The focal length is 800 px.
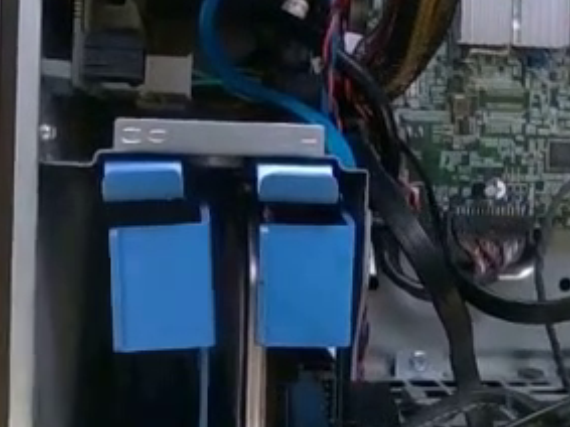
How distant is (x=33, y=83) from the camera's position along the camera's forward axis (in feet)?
0.489

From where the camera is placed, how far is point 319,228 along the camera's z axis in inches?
6.68

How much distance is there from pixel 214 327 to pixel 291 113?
7.3 cm

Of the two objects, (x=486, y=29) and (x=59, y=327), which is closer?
(x=59, y=327)

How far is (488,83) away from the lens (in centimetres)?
30.9

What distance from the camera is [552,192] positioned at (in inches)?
12.45

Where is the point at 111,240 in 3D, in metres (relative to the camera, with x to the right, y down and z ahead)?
(-0.035, 0.005, 0.163)

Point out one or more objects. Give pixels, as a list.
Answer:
- blue wire [210, 27]

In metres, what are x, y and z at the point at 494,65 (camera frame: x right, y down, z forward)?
(0.081, -0.058, 0.308)

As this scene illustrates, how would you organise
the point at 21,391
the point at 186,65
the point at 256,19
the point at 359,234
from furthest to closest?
the point at 256,19
the point at 186,65
the point at 359,234
the point at 21,391

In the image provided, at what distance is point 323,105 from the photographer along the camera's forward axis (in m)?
0.220

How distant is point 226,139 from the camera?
6.55 inches

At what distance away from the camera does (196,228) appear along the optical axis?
0.167 metres

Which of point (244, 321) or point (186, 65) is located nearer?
point (244, 321)

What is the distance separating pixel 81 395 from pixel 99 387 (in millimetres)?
20

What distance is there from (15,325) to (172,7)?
12.3 centimetres

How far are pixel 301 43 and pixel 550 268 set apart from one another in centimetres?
16.4

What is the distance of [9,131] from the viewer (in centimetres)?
15.0
